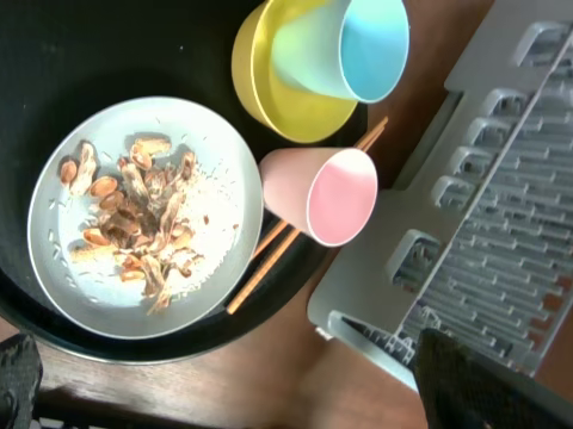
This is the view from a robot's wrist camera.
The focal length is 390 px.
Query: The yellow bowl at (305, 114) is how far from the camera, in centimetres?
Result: 33.8 cm.
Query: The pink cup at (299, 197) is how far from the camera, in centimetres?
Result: 29.5 cm.
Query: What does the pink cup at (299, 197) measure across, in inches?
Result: 3.6 in.
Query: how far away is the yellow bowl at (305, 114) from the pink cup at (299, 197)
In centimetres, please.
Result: 8.7 cm.
